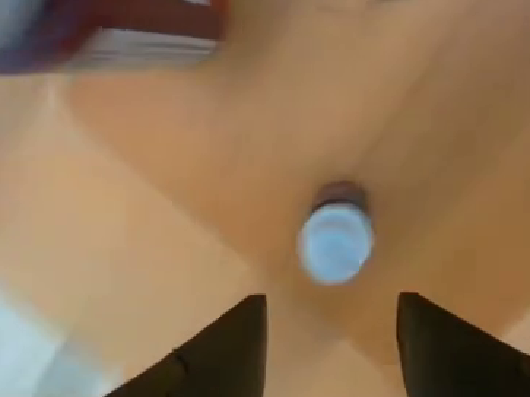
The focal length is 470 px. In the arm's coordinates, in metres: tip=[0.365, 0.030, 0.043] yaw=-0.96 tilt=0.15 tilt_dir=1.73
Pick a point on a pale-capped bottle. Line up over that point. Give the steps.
Pale-capped bottle: pixel (335, 241)
Going straight down, the gripper lands at: (338, 296)
Offset right in the picture ~ -0.001 m
Offset up in the picture ~ 0.016 m
Picture right, in the arm's axes = (cos(yaw), sin(yaw)) = (cos(-0.96), sin(-0.96)) = (0.574, -0.819)
Picture up, in the arm's axes = (-sin(yaw), cos(yaw)) = (0.819, 0.574)
Move = offset right * picture right + offset up * picture up = -0.001 * (0.574, -0.819) + 0.016 * (0.819, 0.574) = (0.013, 0.010) m
Goal = tip + move = (0.365, 0.030) + (0.013, 0.010) = (0.378, 0.040) m
Length of the move = sqrt(0.013**2 + 0.010**2) = 0.016 m
Lined up before moving (within 0.02 m)? 0.016 < 0.02, so yes
